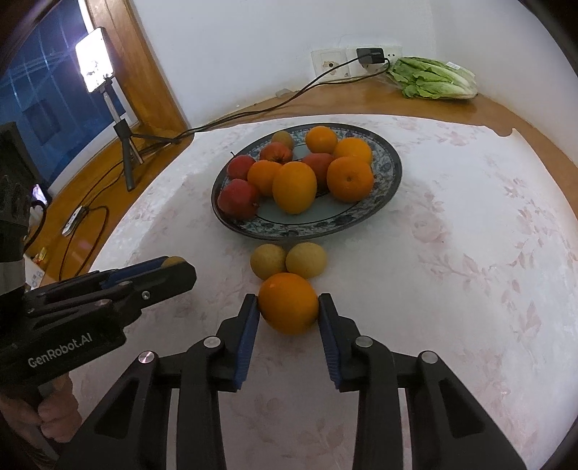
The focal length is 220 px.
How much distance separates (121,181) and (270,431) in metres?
0.576

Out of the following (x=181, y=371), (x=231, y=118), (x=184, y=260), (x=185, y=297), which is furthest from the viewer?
(x=231, y=118)

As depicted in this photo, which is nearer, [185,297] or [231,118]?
[185,297]

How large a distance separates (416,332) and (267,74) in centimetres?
54.6

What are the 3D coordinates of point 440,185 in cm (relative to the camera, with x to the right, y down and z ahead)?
(13.7, -5.2, 16.2)

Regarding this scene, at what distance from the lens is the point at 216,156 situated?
29.2 centimetres

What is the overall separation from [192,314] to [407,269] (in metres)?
0.153

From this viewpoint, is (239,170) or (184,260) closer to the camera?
(184,260)

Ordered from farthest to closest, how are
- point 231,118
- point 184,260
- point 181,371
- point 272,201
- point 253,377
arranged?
point 231,118, point 272,201, point 184,260, point 253,377, point 181,371

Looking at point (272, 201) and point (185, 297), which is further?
point (272, 201)

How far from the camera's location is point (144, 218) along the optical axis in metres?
0.248

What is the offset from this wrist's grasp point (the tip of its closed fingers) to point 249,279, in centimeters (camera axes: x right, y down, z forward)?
(-2.8, -1.1, 2.6)

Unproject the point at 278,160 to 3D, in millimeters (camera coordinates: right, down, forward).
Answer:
(-9, -77, 197)

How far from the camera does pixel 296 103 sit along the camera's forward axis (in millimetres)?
376

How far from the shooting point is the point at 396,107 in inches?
11.45

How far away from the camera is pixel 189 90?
0.380 meters

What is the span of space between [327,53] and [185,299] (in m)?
0.570

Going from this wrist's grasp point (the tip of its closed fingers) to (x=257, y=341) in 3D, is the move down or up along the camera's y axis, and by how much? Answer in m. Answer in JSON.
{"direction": "down", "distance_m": 0.023}

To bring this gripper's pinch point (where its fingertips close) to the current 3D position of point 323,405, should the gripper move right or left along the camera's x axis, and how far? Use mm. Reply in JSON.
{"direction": "right", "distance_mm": 18}

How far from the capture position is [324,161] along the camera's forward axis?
167 mm

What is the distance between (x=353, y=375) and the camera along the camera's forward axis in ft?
0.214

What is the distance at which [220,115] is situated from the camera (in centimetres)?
45.2

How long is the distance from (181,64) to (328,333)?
55.0 centimetres

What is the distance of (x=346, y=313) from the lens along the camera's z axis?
0.124m

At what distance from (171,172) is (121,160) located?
272 mm

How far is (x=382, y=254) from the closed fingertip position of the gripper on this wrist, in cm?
7.0

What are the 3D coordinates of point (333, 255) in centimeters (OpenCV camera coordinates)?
(3.1, 0.8, 15.0)
